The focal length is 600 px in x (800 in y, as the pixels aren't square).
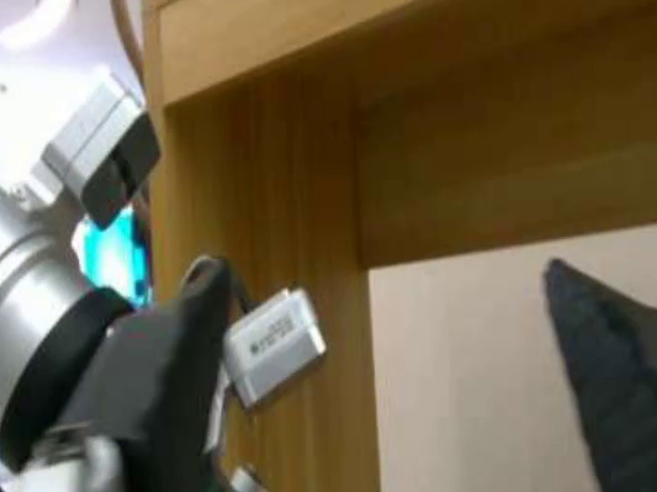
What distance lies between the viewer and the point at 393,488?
3.603ft

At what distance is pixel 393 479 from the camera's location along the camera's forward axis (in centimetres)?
109.7

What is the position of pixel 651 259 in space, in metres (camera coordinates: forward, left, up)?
(0.875, -0.486, -0.015)

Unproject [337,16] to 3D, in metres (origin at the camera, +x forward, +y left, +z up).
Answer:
(0.482, -0.008, 0.136)

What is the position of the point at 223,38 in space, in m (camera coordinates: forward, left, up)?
(0.547, 0.092, 0.138)

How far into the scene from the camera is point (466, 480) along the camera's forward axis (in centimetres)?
103.1

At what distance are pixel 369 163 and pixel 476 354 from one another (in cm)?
34.4

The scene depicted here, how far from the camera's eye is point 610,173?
65.8 centimetres

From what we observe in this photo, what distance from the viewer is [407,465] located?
1.09 metres

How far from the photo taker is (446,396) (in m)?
1.06

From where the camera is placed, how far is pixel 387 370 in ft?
3.67

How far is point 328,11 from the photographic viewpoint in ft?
1.59

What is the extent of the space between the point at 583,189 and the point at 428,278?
423 mm

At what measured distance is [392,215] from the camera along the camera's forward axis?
84.2 cm
